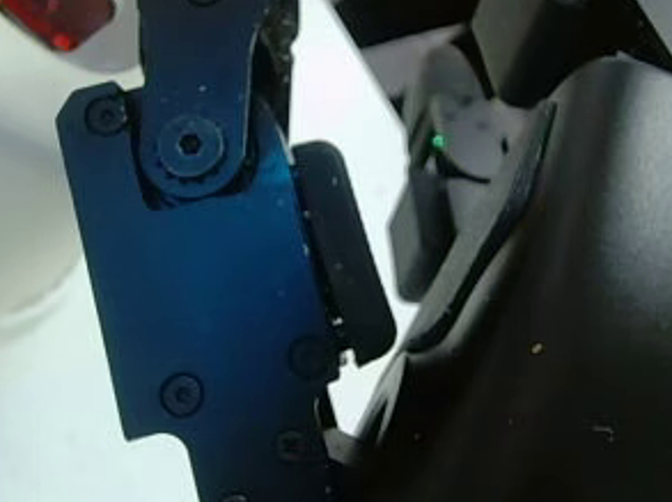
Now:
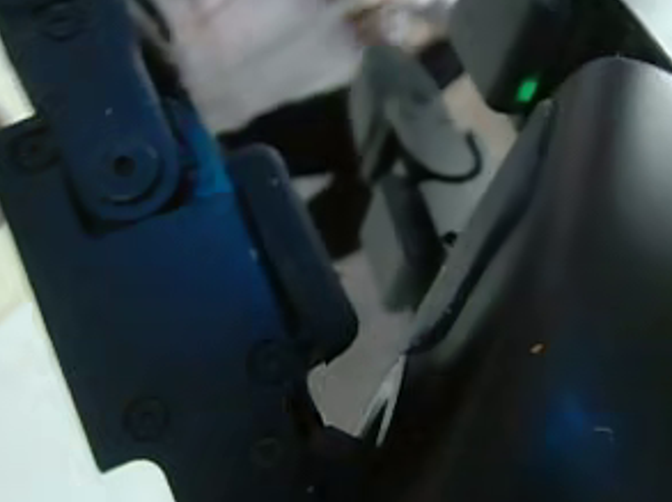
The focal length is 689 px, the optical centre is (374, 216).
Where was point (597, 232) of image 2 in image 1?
on the gripper
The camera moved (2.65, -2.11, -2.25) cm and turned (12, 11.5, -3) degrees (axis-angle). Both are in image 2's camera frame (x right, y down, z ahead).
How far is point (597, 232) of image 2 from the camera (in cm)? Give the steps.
In image 1: it moves with the camera, so can't triangulate
Estimated depth ≈ 6.2 cm
